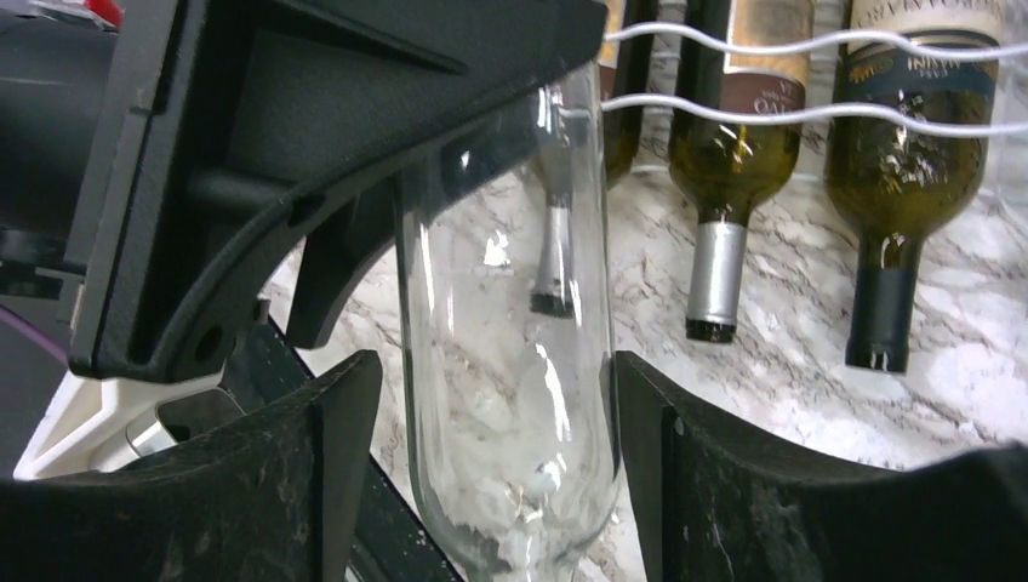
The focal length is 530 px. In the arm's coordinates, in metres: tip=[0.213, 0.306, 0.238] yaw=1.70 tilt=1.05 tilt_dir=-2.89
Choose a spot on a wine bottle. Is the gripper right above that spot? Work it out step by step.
Wine bottle: pixel (622, 57)
Where the gripper would land: (498, 361)
Error right in the image: about 0.038 m
Error up in the image: about 0.180 m
Image right, in the arm's axes = (cos(yaw), sin(yaw)) = (cos(1.70), sin(1.70)) = (-0.129, 0.992)
Image up, in the arm's axes = (-sin(yaw), cos(yaw)) = (-0.992, -0.129)
Move = error right * image right + error up * image up = 0.038 * (-0.129, 0.992) + 0.180 * (-0.992, -0.129) = (-0.183, 0.014) m
New position = tip + move = (0.213, 0.306) + (-0.183, 0.014) = (0.030, 0.320) m
Length of the move = sqrt((-0.183)^2 + 0.014^2) = 0.184 m
Lined up (within 0.02 m)? 0.184 >= 0.02, so no
